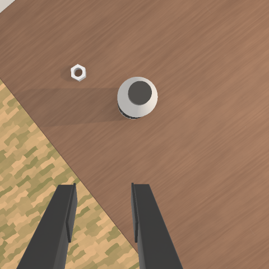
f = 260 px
The camera depth at the nut at [78, 67] is 18 in.
The Euclidean distance from the bottle at [136, 97] to the nut at [78, 67] measures 7 in.
From where the picture was taken, pixel [205, 241] is about 20 in away.
Of pixel [193, 138] and the bottle at [136, 97], the one in front from the camera's view is the bottle at [136, 97].
Pixel [10, 141] appears at a camera distance of 44 in.
